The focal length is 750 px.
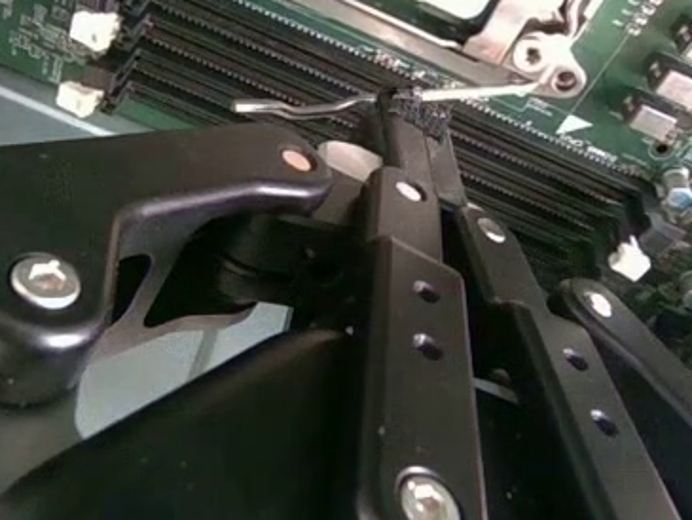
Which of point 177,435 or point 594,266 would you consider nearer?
point 177,435

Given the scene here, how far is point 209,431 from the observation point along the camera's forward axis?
0.232 ft

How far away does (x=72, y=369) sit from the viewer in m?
0.072

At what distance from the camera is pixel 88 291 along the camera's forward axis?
7.3cm

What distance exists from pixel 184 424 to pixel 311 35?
12.6 cm

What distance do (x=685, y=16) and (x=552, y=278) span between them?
82mm

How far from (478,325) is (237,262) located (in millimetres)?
36

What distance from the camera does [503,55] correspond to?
16.8 centimetres

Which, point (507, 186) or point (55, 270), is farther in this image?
point (507, 186)

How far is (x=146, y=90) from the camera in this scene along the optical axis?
192 millimetres

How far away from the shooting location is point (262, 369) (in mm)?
81

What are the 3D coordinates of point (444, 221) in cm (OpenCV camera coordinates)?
(1.7, -0.7, 12.8)

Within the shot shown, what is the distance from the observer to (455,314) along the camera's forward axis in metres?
0.094

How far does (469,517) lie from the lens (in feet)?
0.219

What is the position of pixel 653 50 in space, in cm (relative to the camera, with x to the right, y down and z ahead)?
(7.1, -4.8, 16.9)

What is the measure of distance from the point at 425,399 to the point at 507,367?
2.6 centimetres

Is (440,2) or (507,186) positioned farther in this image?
(507,186)
